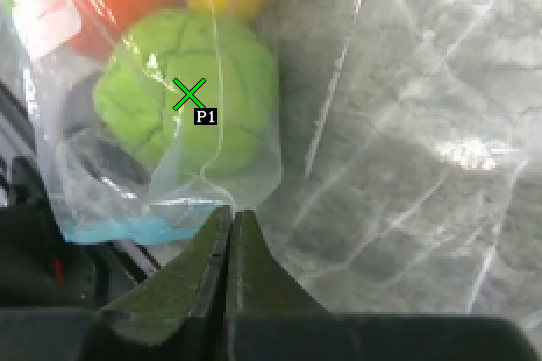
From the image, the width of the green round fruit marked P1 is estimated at six centimetres.
